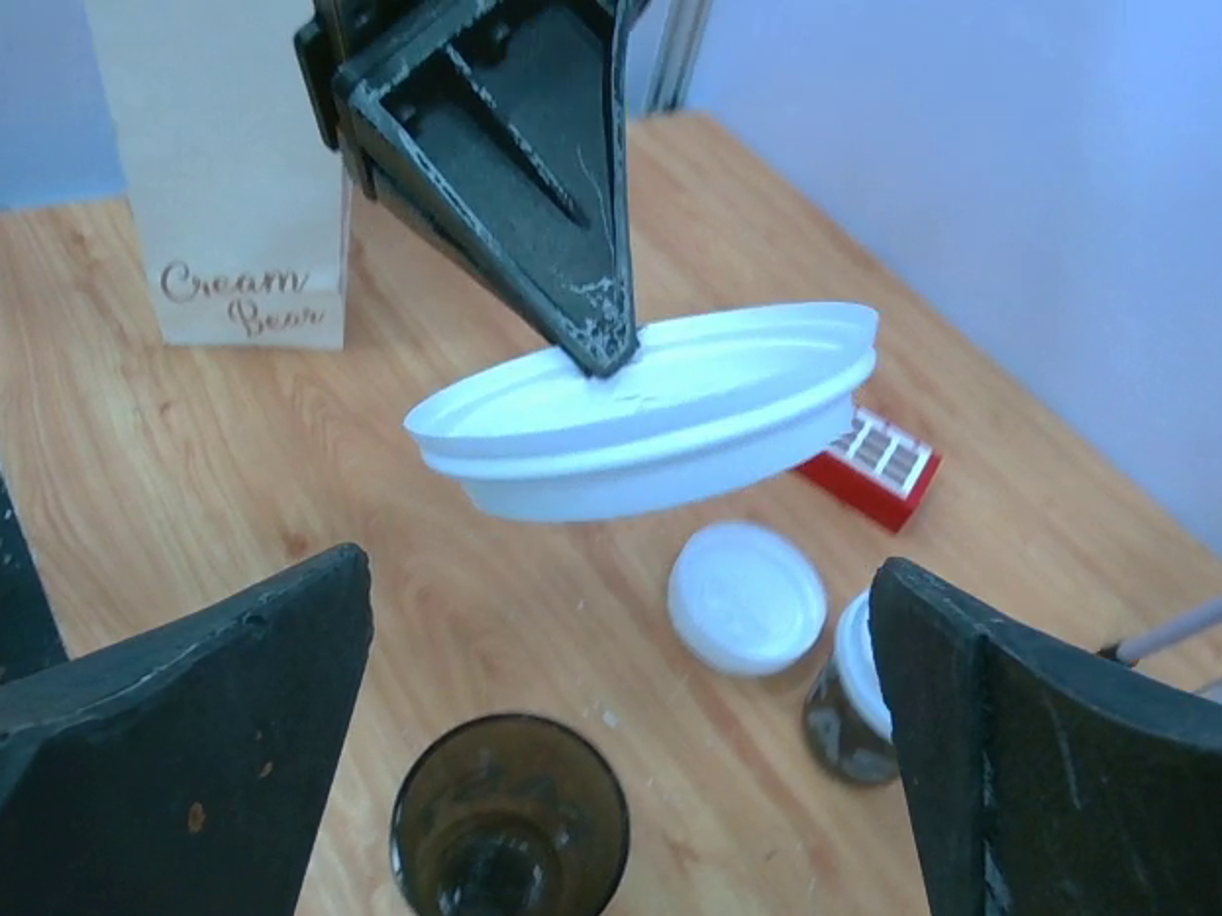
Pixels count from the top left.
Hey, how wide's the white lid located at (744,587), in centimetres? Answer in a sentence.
The estimated width of the white lid located at (744,587) is 9.1 cm.
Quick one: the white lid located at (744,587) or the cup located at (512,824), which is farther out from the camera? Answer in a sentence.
Between the white lid located at (744,587) and the cup located at (512,824), the one that lies farther from the camera is the white lid.
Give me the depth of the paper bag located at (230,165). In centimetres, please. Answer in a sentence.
The paper bag located at (230,165) lies at roughly 45.5 cm from the camera.
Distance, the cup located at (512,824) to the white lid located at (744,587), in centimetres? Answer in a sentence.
The Euclidean distance from the cup located at (512,824) to the white lid located at (744,587) measures 18.2 cm.
